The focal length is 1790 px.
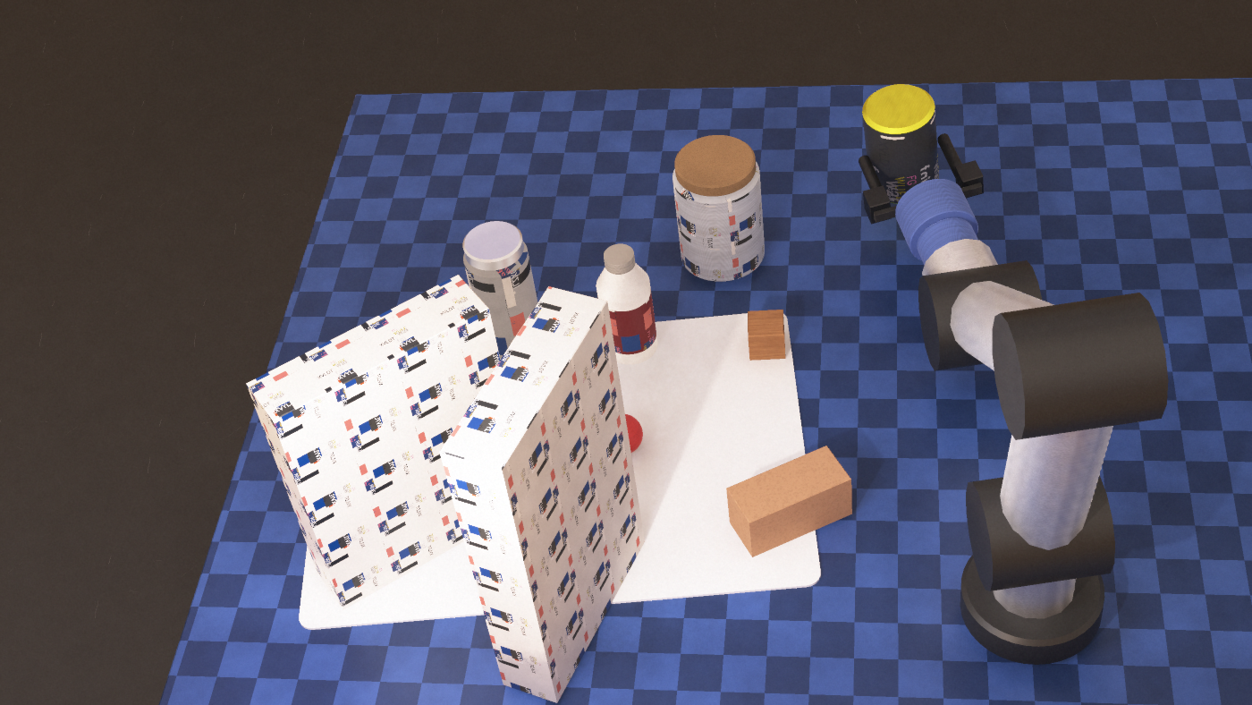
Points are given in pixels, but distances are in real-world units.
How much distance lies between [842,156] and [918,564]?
57.2 centimetres

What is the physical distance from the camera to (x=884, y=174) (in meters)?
1.870

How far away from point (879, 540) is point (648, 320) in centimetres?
32.9

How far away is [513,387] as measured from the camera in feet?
4.523

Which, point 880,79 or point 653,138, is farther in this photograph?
point 880,79

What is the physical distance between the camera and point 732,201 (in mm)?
1808

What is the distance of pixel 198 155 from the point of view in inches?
141.46

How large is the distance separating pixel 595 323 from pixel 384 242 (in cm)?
62.8

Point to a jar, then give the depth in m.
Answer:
(719, 208), 1.811 m

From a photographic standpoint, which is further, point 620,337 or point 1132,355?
point 620,337

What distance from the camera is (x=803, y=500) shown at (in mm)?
1613

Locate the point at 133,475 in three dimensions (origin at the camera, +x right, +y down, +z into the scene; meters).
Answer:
(-0.829, 0.207, 3.013)

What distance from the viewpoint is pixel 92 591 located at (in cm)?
285.0

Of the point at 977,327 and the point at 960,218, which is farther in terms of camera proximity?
the point at 960,218

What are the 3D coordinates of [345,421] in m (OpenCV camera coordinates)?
(-0.235, 0.058, 1.501)

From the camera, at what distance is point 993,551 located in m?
1.444

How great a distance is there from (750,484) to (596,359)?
25.9 centimetres

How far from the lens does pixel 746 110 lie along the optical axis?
2.086 metres

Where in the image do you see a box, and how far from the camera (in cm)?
(790,501), 161.1 cm
